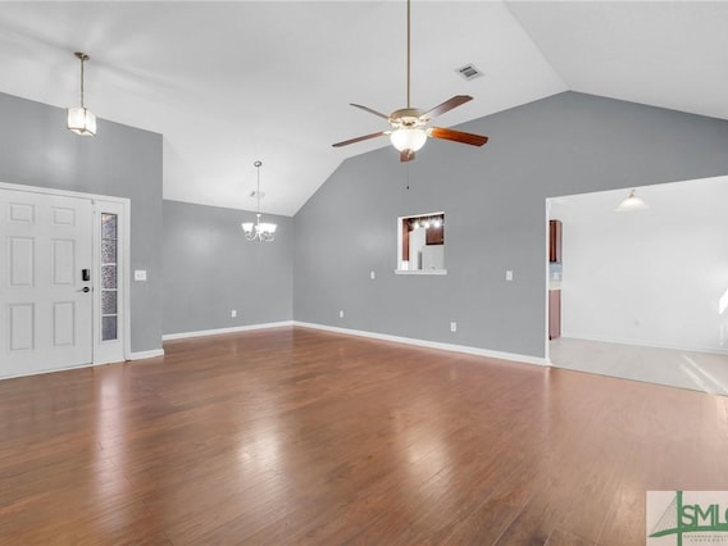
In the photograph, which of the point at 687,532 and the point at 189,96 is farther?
the point at 189,96

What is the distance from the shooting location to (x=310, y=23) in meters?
3.46

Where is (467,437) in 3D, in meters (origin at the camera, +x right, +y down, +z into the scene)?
(0.78, 1.24, 2.70)

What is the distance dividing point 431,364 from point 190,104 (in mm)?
4726

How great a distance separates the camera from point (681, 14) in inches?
88.2

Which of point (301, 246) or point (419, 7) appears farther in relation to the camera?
point (301, 246)

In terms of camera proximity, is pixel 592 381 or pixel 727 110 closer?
pixel 727 110

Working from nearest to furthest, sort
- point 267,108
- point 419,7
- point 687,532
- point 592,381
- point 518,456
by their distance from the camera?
1. point 687,532
2. point 518,456
3. point 419,7
4. point 592,381
5. point 267,108

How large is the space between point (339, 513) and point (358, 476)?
0.35m

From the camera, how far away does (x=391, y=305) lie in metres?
6.54

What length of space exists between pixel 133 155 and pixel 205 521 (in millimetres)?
4998

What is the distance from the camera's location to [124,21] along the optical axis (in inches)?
129

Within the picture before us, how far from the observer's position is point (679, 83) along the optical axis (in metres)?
3.12

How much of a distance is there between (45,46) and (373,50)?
3231 mm

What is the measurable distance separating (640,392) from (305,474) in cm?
354

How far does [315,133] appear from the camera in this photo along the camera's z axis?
5931mm

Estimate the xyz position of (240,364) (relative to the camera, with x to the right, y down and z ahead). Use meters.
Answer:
(-1.68, 1.25, 4.91)

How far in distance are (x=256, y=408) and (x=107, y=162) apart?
3.99 metres

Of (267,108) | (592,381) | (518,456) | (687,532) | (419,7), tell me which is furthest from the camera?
(267,108)

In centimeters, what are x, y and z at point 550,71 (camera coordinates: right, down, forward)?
(218, -235, 417)

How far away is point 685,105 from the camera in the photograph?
354 centimetres

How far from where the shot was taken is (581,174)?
4477mm

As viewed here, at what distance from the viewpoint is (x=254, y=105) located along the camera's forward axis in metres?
4.95
